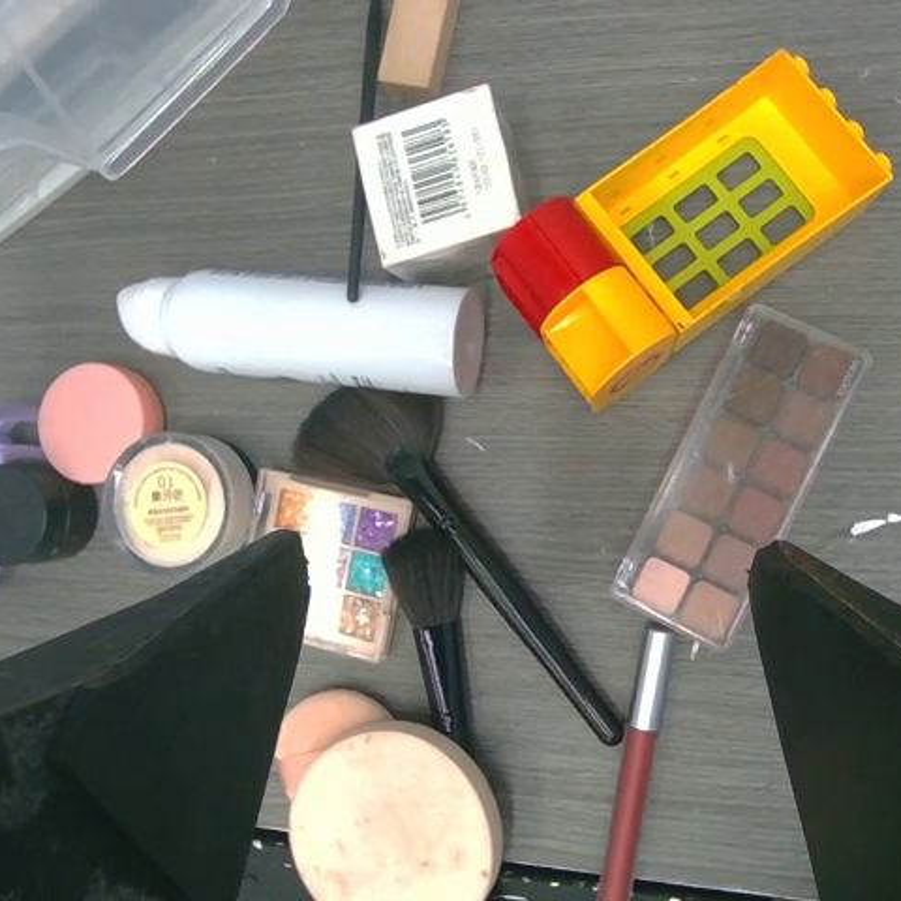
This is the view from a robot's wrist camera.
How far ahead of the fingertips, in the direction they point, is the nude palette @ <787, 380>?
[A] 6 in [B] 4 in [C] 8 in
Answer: A
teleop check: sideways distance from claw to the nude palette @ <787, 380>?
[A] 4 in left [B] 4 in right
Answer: B
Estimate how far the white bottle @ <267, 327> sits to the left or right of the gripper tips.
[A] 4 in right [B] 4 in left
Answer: B
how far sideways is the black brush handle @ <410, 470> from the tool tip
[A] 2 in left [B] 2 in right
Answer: A
